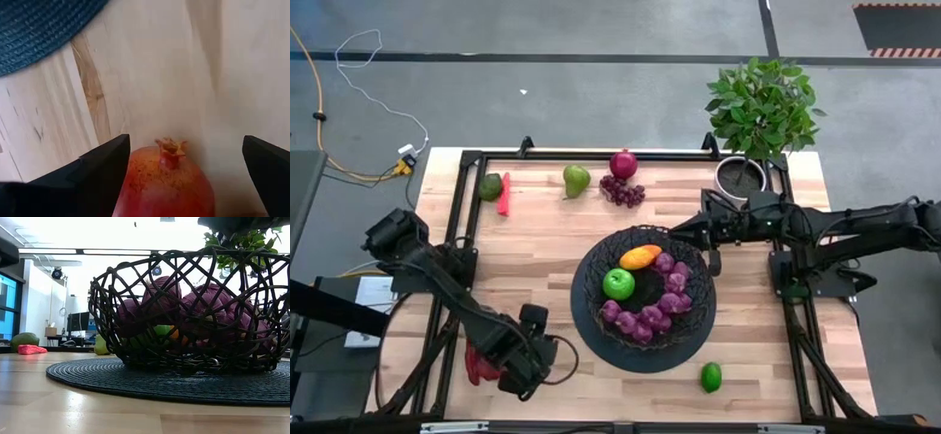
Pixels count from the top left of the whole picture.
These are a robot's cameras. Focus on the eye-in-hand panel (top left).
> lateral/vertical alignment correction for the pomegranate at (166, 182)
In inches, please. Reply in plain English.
About 0.5 inches to the left and 1.0 inches down.
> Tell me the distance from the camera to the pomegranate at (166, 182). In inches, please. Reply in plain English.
Roughly 4.6 inches from the viewpoint.
